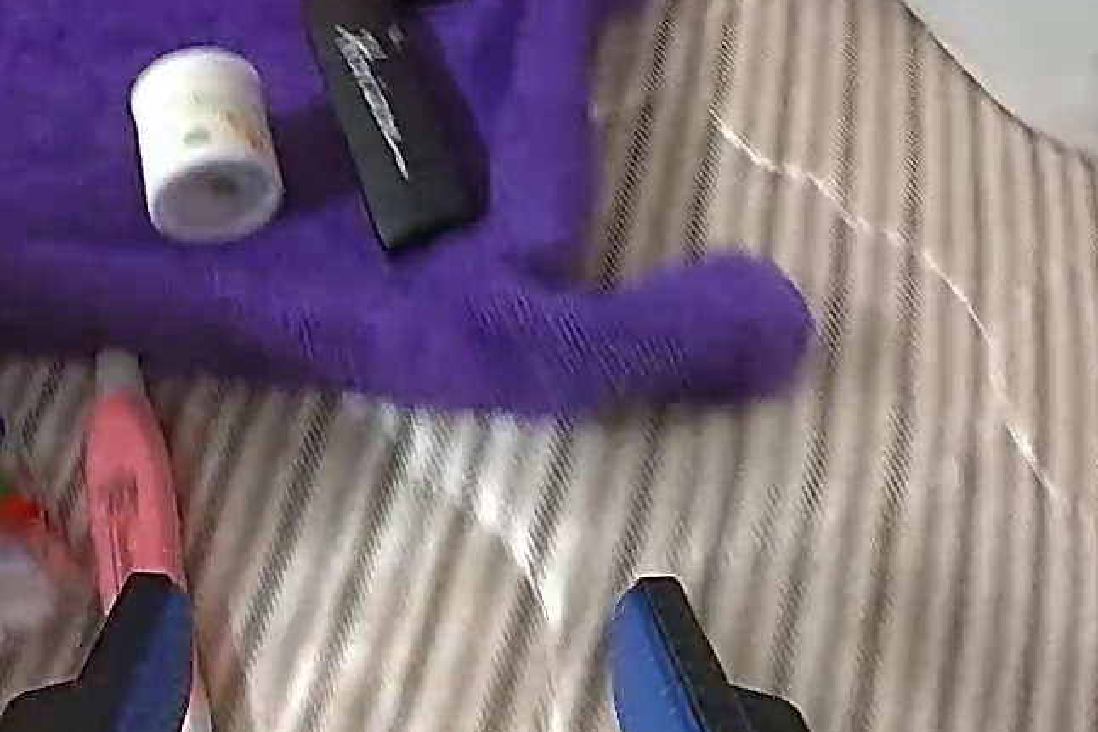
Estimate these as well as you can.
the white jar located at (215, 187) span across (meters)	0.027
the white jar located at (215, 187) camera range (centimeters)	21.3
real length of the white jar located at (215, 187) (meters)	0.043
